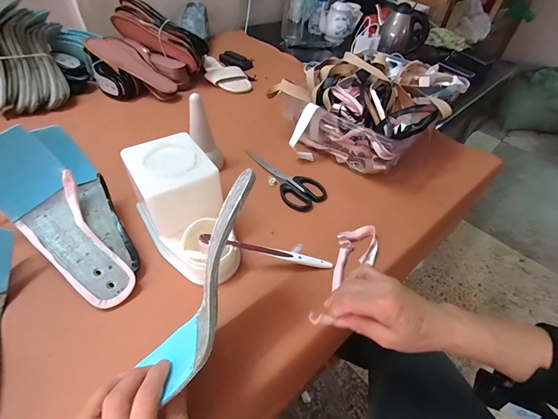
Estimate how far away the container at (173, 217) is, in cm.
39.2
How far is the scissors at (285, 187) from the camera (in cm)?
54.7
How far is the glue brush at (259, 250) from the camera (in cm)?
39.6
